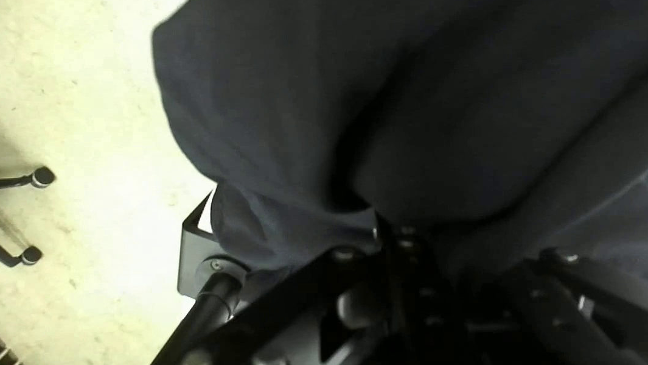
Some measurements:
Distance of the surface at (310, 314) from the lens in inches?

3.9

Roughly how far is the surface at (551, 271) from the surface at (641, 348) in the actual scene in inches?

1.0

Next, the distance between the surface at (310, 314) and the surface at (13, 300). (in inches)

102.5

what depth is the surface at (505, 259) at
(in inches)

4.7

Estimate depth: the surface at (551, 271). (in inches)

4.6

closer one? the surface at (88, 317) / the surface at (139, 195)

surface at (139, 195)

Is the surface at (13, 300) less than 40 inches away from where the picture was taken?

no

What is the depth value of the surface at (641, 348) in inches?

4.0

